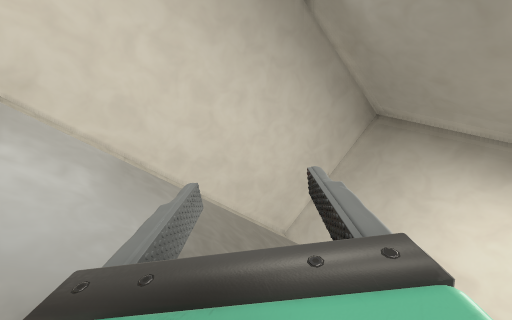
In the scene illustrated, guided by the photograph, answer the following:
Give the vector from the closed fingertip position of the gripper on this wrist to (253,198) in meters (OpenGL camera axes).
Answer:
(-0.044, -0.681, -3.894)

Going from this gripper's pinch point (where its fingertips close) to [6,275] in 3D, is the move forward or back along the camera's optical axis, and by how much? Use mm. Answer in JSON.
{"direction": "forward", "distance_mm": 71}

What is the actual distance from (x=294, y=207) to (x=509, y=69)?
11.505 ft

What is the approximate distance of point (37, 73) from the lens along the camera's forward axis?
2286mm

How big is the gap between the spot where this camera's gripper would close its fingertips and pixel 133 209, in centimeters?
45.2

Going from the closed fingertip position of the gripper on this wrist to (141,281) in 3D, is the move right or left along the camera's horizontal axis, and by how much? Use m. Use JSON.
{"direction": "left", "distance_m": 0.032}

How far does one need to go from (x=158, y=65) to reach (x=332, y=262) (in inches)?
123.36

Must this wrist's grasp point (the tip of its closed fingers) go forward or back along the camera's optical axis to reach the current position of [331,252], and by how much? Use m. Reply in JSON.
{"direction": "back", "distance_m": 0.118}

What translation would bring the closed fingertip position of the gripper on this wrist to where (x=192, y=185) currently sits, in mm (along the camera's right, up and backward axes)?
(-49, 3, 7)

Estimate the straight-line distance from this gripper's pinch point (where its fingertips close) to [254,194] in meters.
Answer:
3.92

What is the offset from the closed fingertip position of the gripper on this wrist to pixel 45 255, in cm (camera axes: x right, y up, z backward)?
(-28.4, -10.6, -11.8)

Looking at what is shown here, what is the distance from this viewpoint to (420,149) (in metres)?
3.70

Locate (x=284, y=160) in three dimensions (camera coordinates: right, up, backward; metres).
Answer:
(0.520, -0.009, -4.061)

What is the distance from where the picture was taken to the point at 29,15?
6.951 feet

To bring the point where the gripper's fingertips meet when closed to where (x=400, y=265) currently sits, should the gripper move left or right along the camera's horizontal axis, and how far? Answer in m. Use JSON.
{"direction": "right", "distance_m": 0.039}

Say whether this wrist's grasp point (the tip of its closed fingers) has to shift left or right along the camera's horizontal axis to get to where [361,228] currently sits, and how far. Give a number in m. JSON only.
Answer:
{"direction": "right", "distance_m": 0.045}

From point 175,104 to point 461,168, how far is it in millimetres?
4101

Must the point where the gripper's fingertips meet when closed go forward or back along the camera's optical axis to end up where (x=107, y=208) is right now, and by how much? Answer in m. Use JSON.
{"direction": "forward", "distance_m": 0.282}

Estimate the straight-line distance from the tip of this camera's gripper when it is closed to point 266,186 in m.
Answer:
3.95

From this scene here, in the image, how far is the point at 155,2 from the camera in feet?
8.12
